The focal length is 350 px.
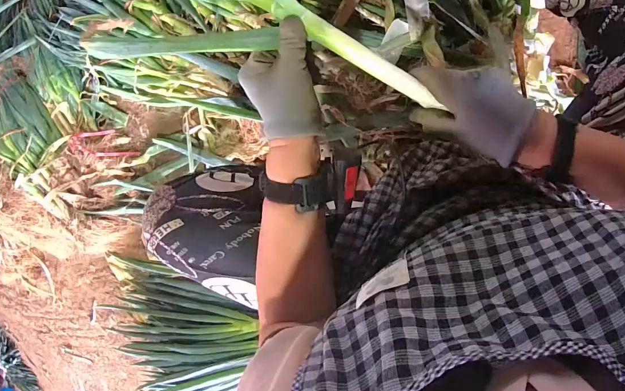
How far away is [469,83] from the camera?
28.4 cm

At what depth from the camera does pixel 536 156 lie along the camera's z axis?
277mm

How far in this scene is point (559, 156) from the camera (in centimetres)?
33.4

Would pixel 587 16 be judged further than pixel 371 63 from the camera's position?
Yes

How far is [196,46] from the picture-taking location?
0.315 meters

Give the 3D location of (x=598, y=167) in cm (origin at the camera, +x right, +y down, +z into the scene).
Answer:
(26.8, -1.7, 25.0)

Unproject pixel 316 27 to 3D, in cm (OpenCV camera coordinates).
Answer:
(0.1, -15.8, 30.5)

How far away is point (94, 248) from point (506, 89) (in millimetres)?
1105

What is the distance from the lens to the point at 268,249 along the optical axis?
0.366 m

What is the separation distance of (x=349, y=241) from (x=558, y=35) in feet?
2.187

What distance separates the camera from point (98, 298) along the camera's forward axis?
1186mm

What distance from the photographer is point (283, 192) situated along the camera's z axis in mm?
347

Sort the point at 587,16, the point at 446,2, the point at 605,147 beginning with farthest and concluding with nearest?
the point at 446,2 > the point at 587,16 > the point at 605,147

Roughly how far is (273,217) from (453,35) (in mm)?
451

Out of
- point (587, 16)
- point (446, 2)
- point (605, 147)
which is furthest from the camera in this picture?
point (446, 2)

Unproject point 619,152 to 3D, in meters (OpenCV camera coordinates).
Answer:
(0.292, -0.030, 0.238)

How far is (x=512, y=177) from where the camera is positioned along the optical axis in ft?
1.144

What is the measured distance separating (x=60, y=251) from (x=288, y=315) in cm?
136.7

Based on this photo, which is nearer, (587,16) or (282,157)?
(282,157)

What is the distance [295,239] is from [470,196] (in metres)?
0.195

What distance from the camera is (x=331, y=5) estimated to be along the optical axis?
1.921 feet

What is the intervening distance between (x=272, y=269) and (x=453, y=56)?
0.453 meters
